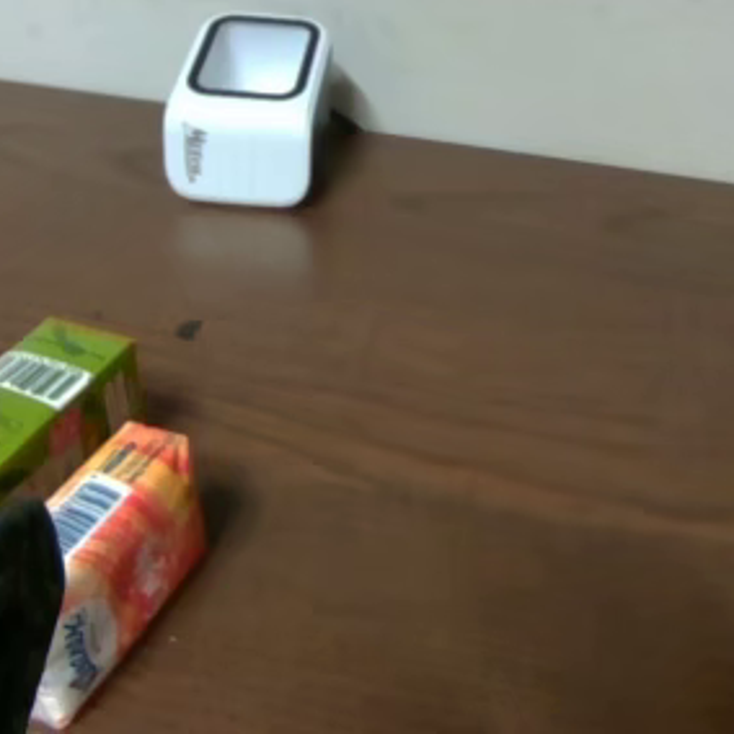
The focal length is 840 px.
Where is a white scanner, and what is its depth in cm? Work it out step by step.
Location: (246, 115)
Endpoints: (168, 102), (325, 116)
Apparent span = sqrt((325 - 168)**2 + (116 - 102)**2) = 158 px
Real span ~ 9.1 cm
Depth = focal length * real span / apparent span = 840 * 9.1 / 158 = 48.4 cm
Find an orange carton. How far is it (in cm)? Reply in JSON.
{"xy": [125, 505], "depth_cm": 24.0}
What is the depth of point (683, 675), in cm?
26.4
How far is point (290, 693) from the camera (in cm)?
24.9
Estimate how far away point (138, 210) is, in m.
0.50
